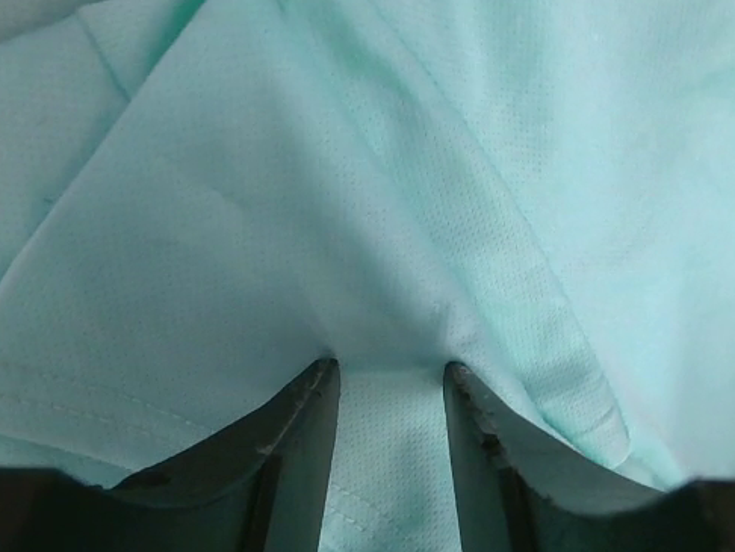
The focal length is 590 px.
- Who's closer to the camera, the spot at pixel (17, 32) or the spot at pixel (569, 400)?
= spot at pixel (17, 32)
- Estimate the camera's range to the spot at pixel (46, 527). Report lengths in mm. Leave out the unit.
= 36
- Distance between the spot at pixel (46, 527) and the spot at pixel (17, 32) please
Report lengths in mm. Leave out the unit.
= 113
